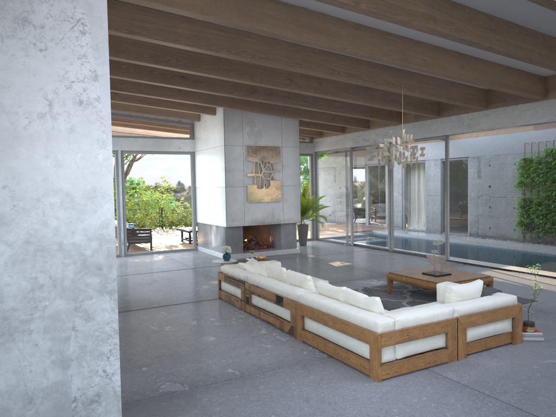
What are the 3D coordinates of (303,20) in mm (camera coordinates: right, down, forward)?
(313, -2330, 5963)

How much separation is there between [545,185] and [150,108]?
10344 millimetres

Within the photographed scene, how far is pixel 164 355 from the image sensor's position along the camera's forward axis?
16.2ft

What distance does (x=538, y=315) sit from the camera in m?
6.14

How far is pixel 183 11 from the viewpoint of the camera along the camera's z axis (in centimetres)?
527

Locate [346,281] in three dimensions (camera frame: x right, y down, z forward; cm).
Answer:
(121, 129, 854)

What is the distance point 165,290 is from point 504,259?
7.64 metres

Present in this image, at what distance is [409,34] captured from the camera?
6675 millimetres

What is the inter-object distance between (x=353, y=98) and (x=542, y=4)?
476cm

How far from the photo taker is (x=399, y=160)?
21.4 feet

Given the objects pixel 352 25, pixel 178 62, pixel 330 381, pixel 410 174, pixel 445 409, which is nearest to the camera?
pixel 445 409

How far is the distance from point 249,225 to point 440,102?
5114 millimetres

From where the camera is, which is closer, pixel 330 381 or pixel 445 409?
pixel 445 409

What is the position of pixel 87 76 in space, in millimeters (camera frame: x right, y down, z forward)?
(-850, -586, 2143)

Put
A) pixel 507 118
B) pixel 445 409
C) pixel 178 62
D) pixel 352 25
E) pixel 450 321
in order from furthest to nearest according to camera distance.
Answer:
1. pixel 507 118
2. pixel 178 62
3. pixel 352 25
4. pixel 450 321
5. pixel 445 409

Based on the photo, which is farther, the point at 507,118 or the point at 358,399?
the point at 507,118

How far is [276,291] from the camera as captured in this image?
5839 millimetres

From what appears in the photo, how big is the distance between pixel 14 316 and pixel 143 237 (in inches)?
423

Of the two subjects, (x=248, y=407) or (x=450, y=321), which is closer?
(x=248, y=407)

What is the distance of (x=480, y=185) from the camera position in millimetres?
14624

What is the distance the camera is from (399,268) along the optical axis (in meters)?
9.73

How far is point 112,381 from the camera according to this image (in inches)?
88.2

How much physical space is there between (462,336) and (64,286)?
3.83 meters
